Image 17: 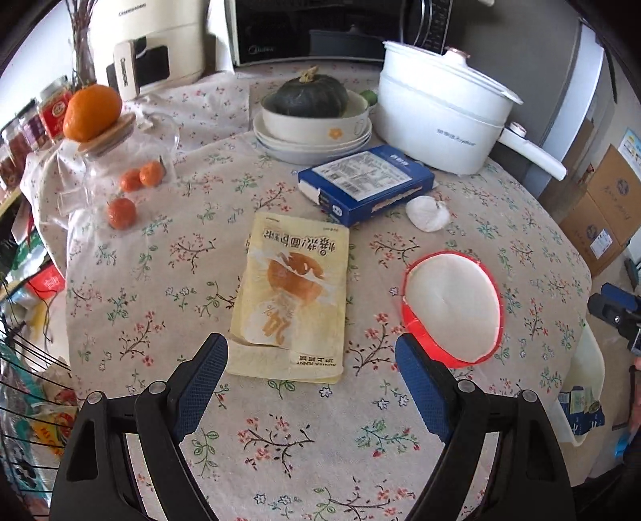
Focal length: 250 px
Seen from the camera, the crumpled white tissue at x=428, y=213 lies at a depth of 0.240 m.
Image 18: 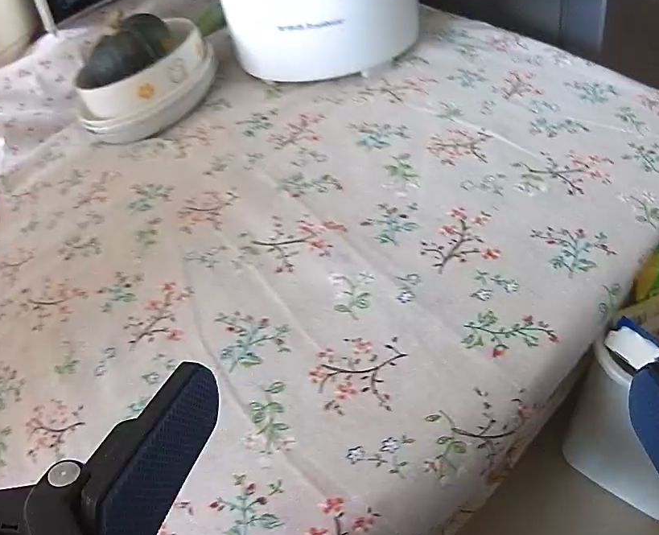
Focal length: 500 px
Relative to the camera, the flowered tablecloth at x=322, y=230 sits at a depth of 0.352 m.
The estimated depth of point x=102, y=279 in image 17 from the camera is 0.205 m.
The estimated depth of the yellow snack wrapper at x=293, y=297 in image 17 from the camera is 0.201 m.
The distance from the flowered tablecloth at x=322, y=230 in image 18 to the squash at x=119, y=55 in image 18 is 0.295 m.
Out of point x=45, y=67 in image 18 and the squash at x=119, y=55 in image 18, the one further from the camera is point x=45, y=67 in image 18.
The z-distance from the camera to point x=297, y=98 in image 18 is 0.480 m.
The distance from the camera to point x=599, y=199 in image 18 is 0.315 m.
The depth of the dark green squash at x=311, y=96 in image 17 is 0.246 m.
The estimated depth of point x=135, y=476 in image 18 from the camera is 0.078 m.
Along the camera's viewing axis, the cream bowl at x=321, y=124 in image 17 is 0.251 m out.
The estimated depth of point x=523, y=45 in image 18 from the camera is 0.484 m.
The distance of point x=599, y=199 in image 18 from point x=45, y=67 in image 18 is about 0.666 m.
